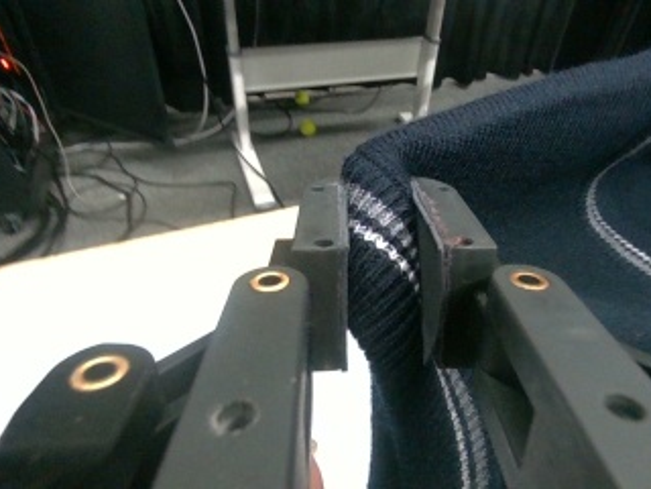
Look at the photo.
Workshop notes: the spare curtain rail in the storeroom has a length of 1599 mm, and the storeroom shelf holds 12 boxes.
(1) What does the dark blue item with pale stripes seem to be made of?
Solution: It seems to be made of knitted fabric.
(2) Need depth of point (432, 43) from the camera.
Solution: 163 centimetres
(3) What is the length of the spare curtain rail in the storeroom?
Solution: The spare curtain rail is 1599 mm long.
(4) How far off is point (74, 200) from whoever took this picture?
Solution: 153 centimetres
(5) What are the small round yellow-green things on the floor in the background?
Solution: They look like tennis balls.
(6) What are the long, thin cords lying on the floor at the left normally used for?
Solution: They are normally used to carry power or data between devices.
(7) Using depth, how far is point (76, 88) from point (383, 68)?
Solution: 108 centimetres
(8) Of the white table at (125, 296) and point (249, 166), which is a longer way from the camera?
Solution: point (249, 166)
